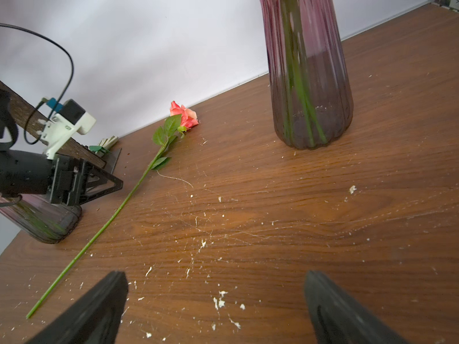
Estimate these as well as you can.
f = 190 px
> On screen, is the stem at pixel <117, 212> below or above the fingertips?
In the photo, the stem at pixel <117, 212> is above the fingertips.
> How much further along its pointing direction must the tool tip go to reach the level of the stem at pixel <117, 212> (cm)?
Around 27.4 cm to go.
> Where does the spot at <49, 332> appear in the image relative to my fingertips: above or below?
The spot at <49, 332> appears below the fingertips in the image.
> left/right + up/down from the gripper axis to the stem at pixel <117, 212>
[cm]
Move 19.9 cm left and 16.9 cm down.
